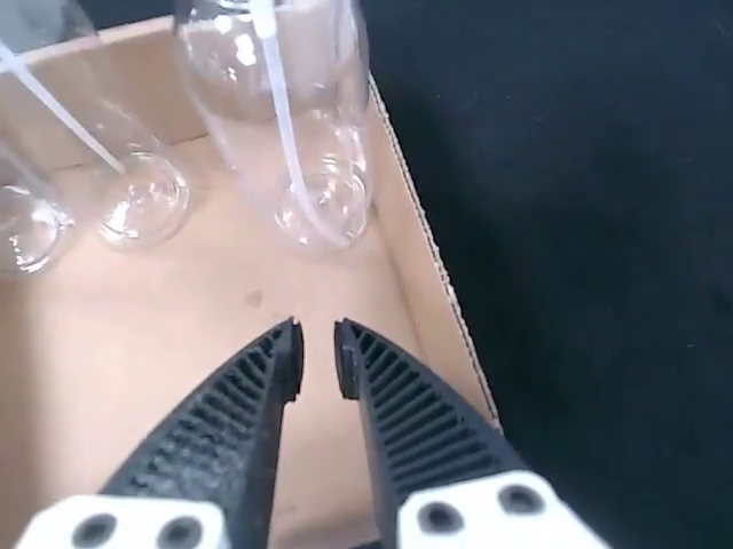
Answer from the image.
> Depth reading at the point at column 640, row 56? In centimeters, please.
about 19.6 cm
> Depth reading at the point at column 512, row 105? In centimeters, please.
about 19.2 cm
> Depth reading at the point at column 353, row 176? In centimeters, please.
about 18.4 cm
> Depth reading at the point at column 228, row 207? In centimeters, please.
about 18.3 cm
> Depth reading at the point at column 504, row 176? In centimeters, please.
about 18.4 cm
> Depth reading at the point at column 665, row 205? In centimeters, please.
about 17.8 cm
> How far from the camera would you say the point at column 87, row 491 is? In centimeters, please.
about 15.6 cm
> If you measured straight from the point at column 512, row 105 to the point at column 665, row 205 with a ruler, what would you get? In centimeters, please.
about 6.3 cm
